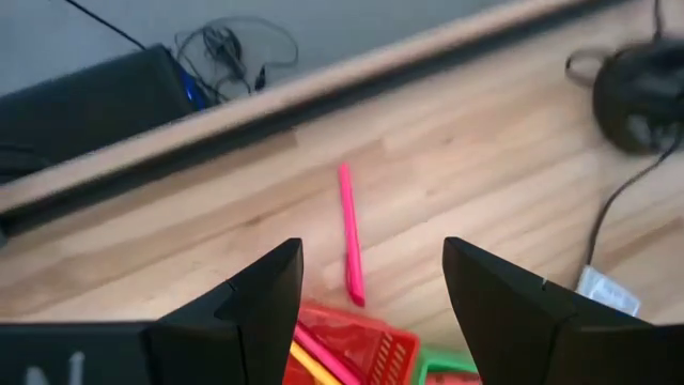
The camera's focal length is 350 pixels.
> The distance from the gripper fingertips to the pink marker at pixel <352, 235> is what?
22.2 cm
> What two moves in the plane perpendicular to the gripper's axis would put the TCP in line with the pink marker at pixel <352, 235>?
left 0.4 cm, then down 9.4 cm
